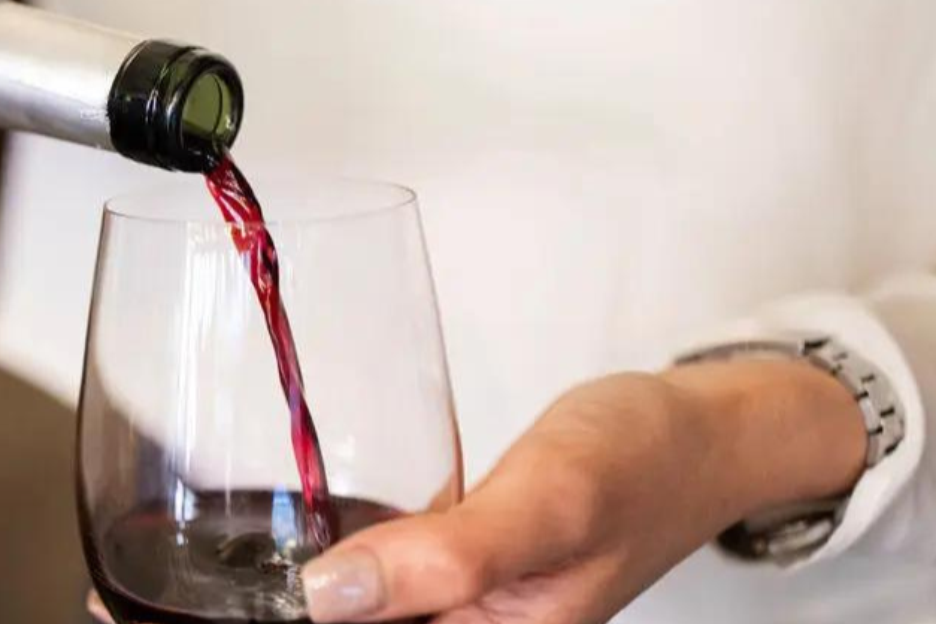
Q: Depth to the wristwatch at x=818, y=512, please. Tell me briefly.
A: Roughly 590 millimetres.
